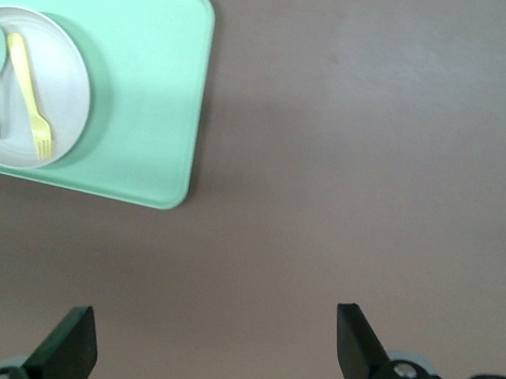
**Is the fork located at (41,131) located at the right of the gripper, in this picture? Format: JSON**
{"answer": false}

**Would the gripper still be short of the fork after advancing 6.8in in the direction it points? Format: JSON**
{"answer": true}

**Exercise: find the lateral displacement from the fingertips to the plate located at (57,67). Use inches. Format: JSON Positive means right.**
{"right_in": -8.5}

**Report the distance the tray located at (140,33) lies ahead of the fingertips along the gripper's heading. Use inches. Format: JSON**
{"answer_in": 13.6}

